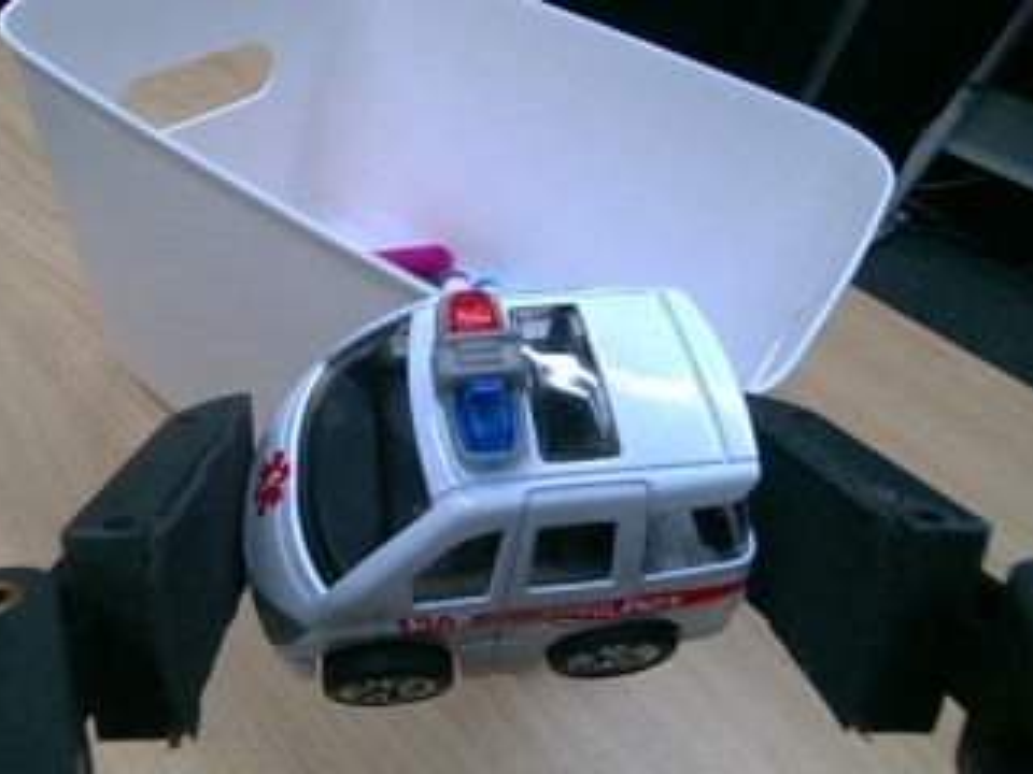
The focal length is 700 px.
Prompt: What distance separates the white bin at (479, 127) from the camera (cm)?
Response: Maybe 33.2 cm.

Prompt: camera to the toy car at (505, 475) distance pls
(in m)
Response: Maybe 0.073 m.

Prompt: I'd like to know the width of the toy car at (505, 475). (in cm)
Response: I'd estimate 6.0 cm.

